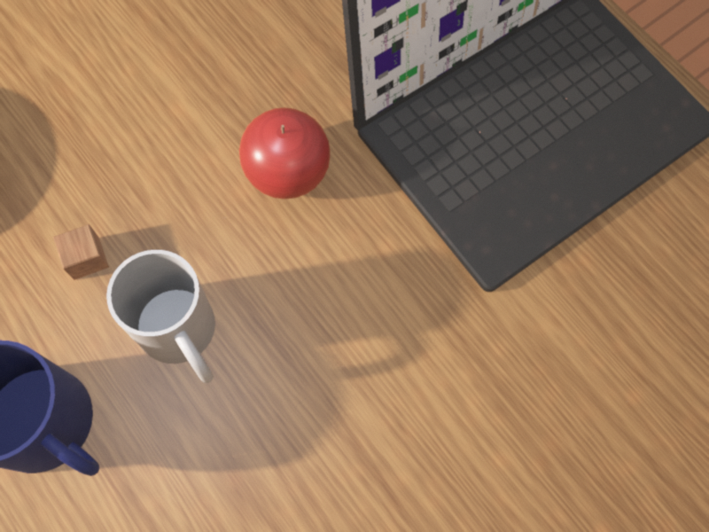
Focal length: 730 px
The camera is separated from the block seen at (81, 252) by 62.2 cm.
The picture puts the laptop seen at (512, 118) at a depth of 71.0 cm.
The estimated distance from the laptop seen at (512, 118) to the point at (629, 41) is 15.9 cm.
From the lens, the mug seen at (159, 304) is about 63.8 cm away.
